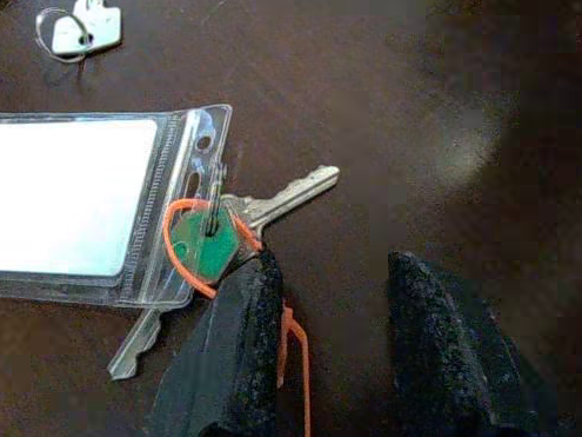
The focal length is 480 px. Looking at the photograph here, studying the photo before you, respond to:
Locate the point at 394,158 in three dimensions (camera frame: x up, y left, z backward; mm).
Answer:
(17, -29, -132)

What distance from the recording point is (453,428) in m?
0.068

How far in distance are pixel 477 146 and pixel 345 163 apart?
3.8cm

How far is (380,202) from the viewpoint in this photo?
127mm

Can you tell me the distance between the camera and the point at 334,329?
0.115 meters

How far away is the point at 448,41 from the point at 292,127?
0.191ft

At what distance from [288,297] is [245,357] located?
0.155 feet

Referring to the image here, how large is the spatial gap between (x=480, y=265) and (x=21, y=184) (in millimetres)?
138

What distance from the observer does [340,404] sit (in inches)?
4.19

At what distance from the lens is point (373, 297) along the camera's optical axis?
11.7 centimetres

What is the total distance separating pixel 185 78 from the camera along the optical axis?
0.522ft

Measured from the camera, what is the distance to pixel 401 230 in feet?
0.404

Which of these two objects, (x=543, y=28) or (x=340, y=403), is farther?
(x=543, y=28)

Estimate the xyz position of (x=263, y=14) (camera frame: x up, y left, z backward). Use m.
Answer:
(0.074, 0.010, -0.167)

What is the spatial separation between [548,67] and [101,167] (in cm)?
14.0

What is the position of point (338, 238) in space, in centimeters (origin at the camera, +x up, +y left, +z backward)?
(-0.5, -1.2, -12.5)

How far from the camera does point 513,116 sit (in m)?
0.132

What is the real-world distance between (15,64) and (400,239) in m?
0.162

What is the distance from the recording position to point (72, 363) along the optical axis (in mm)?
121
